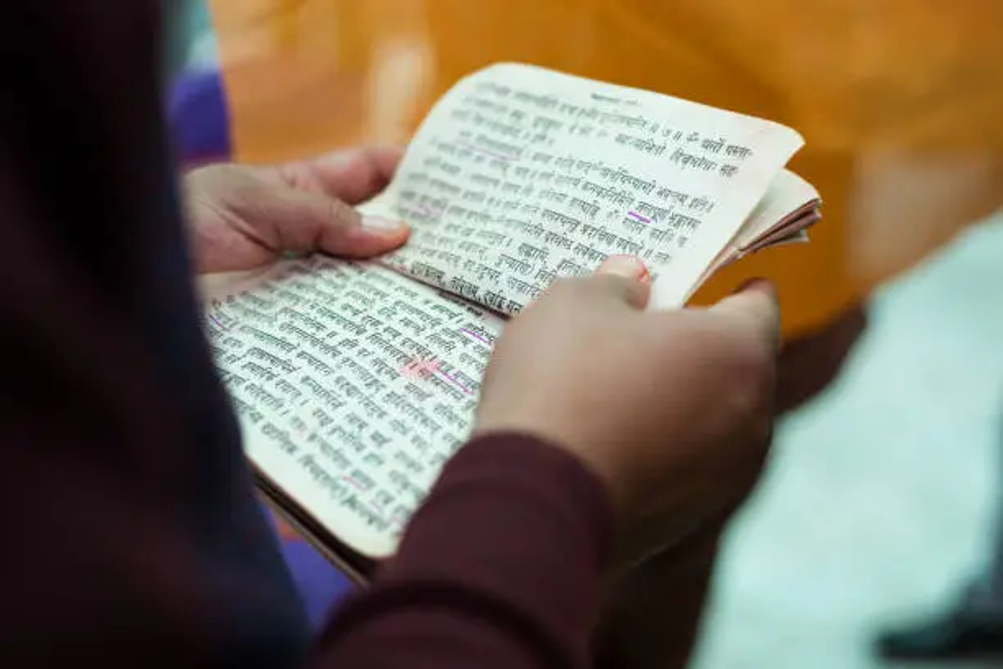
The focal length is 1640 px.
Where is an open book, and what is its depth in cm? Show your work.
Position in the image: (471, 271)
Opposite edges: (249, 448), (731, 113)
Size in pixels = √((731 - 249)² + (448 - 113)²) = 587 px
Real size ≈ 18.9 cm
Depth = focal length · real size / size in pixels = 1640 · 18.9 / 587 = 52.8 cm
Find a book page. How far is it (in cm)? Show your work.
Position in the image: (574, 186)
Opposite edges: (364, 209), (787, 159)
Size in pixels = √((787 - 364)² + (209 - 159)²) = 426 px
Real size ≈ 14.1 cm
Depth = focal length · real size / size in pixels = 1640 · 14.1 / 426 = 54.3 cm
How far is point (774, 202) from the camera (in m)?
0.51
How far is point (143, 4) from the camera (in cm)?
34.6
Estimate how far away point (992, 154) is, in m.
0.66
